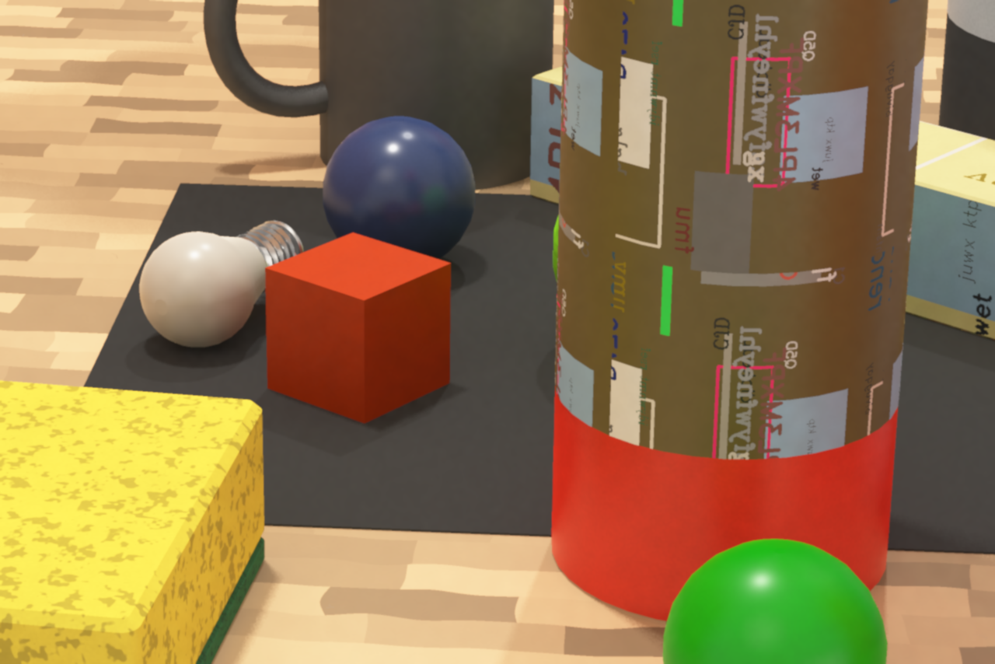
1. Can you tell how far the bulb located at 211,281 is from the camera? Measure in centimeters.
About 74.1cm
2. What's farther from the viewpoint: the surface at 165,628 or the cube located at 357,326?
The cube located at 357,326
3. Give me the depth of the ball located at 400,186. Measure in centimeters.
About 78.5cm
